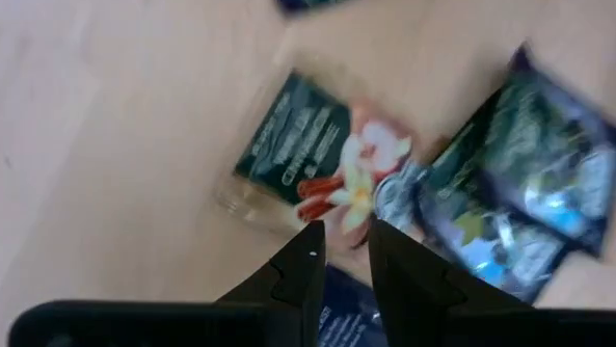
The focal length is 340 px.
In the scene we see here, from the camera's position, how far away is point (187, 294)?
0.116 metres

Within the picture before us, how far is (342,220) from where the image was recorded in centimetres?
12.9

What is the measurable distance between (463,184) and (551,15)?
0.094m

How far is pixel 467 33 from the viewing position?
0.473 feet

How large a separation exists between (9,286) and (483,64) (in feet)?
0.637

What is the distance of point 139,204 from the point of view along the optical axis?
11.4 centimetres

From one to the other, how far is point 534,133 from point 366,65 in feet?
0.257

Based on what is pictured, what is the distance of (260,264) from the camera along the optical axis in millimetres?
122

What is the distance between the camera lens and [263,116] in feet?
0.407

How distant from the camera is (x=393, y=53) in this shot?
13.6 cm

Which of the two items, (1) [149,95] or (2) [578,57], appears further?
(2) [578,57]

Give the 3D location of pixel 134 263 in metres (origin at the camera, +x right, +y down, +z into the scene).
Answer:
(-0.059, 0.031, 0.113)

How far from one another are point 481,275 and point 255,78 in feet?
0.385

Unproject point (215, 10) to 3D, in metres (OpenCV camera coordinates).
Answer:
(-0.034, -0.059, 0.122)

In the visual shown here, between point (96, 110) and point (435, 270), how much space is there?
115 millimetres

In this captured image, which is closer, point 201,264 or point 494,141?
point 201,264

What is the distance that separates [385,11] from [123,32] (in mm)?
99

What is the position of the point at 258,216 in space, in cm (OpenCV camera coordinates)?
(-1.8, 1.6, 12.2)

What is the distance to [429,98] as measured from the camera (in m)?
0.139

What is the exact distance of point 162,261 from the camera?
0.115 metres

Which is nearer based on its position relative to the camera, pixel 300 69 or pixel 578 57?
pixel 300 69
